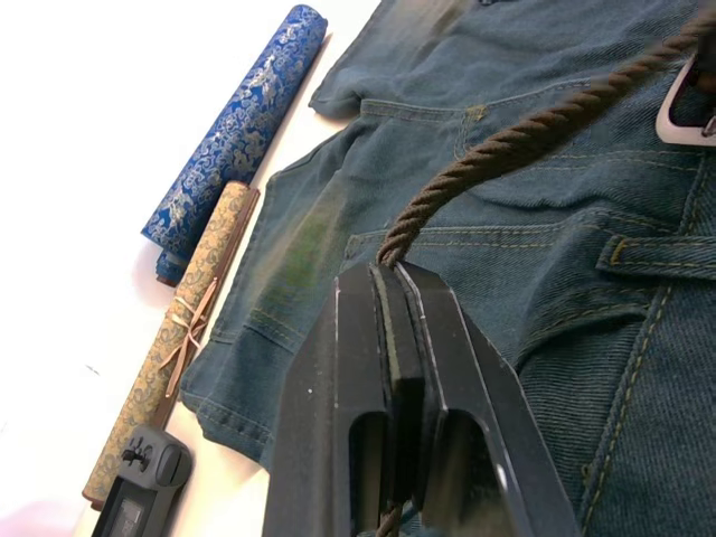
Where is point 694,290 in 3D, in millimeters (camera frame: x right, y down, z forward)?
(95, 7, 120)

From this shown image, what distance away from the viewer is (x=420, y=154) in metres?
0.280

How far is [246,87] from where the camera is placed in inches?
22.50

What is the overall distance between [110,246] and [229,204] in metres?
0.168

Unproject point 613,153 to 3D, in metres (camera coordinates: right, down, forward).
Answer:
(0.095, -0.041, 0.159)

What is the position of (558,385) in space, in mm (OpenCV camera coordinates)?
(63, 37, 133)

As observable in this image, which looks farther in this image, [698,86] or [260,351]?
[260,351]

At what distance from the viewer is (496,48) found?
264 millimetres

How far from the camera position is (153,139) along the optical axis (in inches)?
22.47

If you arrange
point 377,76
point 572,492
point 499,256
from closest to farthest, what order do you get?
1. point 572,492
2. point 499,256
3. point 377,76

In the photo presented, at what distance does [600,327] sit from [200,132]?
0.578 meters

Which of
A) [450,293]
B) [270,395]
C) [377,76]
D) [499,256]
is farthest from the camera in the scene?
[377,76]

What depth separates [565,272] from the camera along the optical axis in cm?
14.7

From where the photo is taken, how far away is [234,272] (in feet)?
1.633

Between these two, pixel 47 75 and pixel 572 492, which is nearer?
pixel 572 492

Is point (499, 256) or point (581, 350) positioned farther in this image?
point (499, 256)

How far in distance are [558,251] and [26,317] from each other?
1.954 feet

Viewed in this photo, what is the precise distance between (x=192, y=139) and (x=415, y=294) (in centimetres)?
59.1

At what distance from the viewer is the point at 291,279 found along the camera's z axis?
336mm

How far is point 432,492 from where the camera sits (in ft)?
0.209

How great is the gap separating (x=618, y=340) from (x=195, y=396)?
365 millimetres

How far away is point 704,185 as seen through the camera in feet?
0.438

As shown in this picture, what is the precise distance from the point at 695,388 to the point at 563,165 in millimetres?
100
